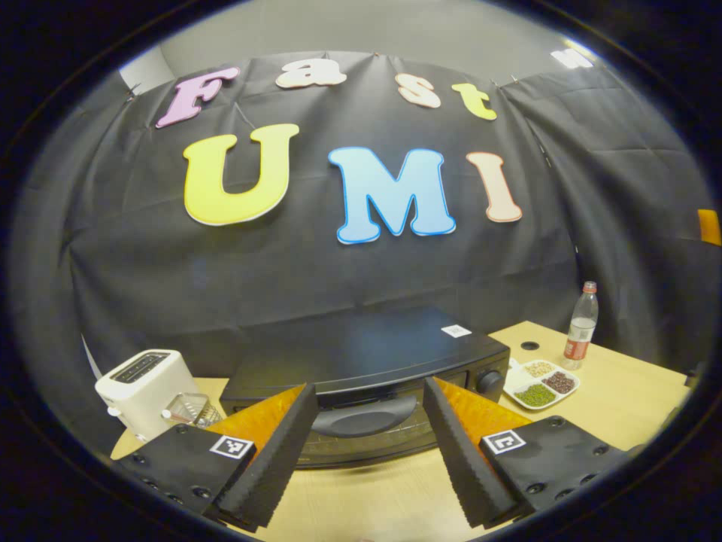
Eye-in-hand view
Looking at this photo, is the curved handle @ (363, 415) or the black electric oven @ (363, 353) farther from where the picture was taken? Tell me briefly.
The black electric oven, by depth.
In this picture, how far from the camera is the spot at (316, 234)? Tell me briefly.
The camera is 61.4cm from the spot at (316, 234).
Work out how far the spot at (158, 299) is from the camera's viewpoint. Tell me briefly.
I'd say 49.1cm.
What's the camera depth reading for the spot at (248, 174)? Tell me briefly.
56.5cm or so.
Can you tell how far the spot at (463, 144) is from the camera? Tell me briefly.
Roughly 73.3cm from the viewpoint.
